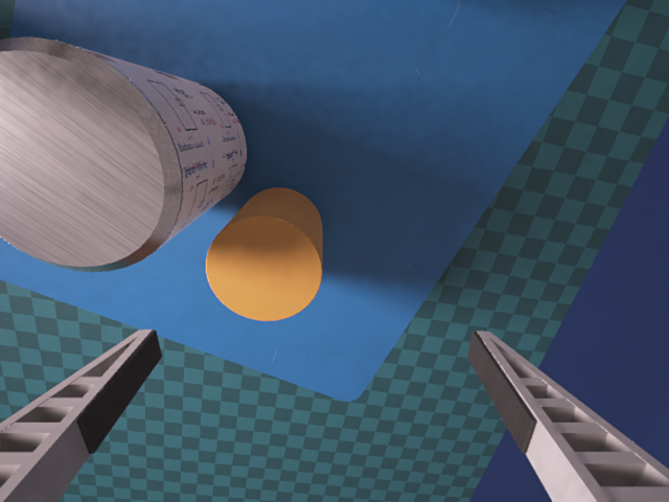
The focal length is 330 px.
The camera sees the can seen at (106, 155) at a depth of 102 millimetres.
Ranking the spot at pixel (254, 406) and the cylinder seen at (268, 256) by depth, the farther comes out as the spot at pixel (254, 406).
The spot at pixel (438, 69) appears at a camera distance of 195 millimetres.
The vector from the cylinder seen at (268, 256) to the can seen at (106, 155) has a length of 76 millimetres.
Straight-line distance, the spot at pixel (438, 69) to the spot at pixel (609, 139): 124 millimetres.
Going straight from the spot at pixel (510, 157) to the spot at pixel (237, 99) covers 177 millimetres.
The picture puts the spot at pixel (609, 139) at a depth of 213 millimetres.
